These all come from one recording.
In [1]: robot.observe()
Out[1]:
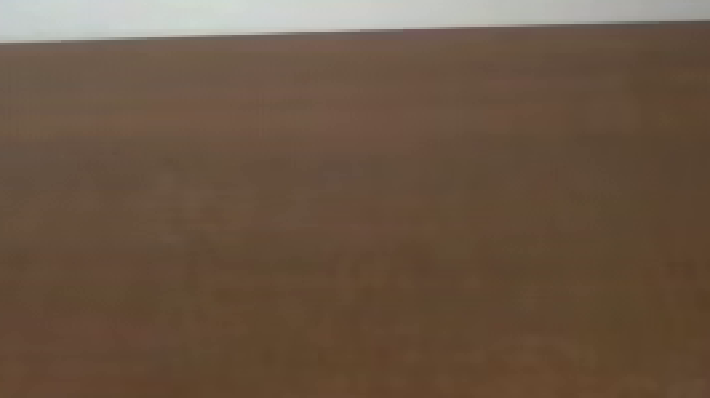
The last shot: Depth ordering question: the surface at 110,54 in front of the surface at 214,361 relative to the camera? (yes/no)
no
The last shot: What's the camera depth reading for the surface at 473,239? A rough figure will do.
41 centimeters
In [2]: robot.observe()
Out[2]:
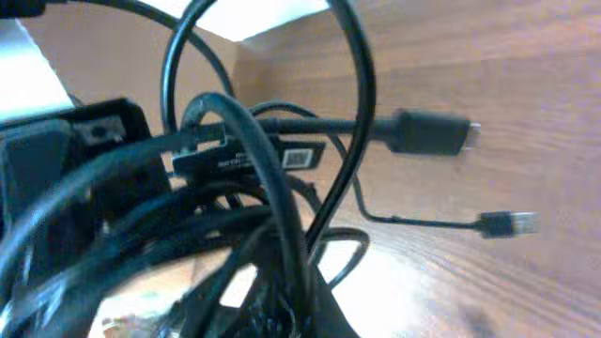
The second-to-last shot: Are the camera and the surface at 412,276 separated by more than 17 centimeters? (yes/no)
yes
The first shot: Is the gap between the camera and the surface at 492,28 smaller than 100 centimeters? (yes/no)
yes
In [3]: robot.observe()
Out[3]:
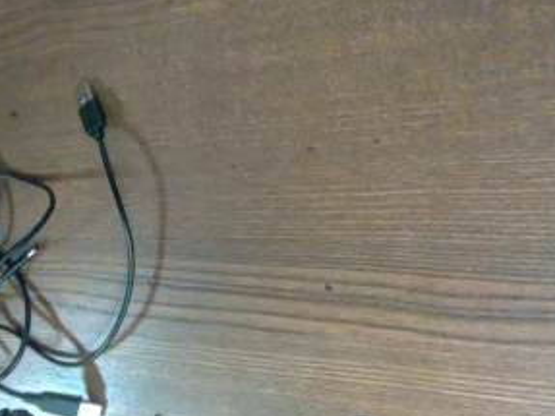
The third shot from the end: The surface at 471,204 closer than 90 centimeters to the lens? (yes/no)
yes
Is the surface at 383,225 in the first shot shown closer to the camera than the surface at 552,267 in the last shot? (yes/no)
no
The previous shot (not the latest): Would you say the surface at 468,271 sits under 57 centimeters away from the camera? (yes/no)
yes
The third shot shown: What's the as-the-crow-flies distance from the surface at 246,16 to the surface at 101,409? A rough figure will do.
26 centimeters
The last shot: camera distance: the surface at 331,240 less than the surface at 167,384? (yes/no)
yes
